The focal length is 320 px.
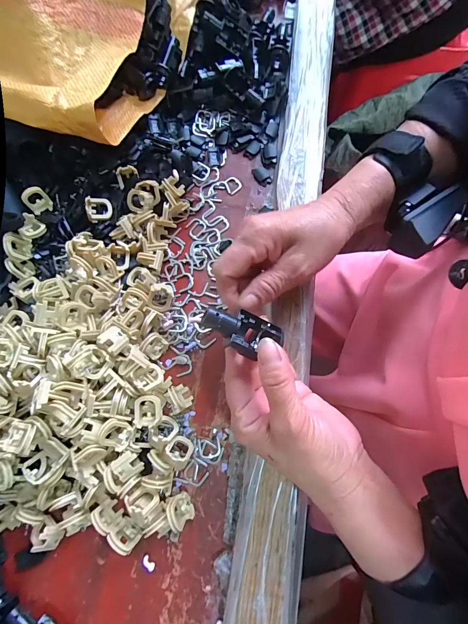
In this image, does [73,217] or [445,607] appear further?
[73,217]

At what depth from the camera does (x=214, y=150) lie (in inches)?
14.07

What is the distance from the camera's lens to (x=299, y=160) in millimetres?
327

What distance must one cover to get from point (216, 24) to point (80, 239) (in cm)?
27.3

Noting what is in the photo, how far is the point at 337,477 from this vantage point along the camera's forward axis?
0.189m

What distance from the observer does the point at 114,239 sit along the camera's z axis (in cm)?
31.9

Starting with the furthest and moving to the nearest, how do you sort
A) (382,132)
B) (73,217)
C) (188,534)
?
1. (382,132)
2. (73,217)
3. (188,534)

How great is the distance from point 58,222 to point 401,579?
0.384 metres

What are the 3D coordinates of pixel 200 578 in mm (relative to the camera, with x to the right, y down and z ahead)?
(-26, 210, 255)

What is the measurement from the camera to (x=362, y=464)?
20.4 centimetres

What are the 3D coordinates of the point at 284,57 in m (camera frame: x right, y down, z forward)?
(0.057, -0.284, 0.362)

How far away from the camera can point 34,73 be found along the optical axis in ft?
1.029

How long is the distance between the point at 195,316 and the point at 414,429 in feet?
0.674

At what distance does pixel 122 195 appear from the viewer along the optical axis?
0.327 m

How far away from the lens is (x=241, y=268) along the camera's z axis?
221mm

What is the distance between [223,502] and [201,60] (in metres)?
0.459

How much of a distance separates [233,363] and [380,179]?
0.561 feet

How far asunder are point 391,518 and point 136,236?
0.306m

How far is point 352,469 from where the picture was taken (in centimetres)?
19.8

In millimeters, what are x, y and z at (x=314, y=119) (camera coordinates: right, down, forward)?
(85, -203, 341)

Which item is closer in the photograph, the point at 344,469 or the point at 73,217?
the point at 344,469

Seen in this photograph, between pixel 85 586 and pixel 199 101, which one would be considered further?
pixel 199 101

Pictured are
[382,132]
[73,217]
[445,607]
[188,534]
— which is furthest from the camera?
[382,132]
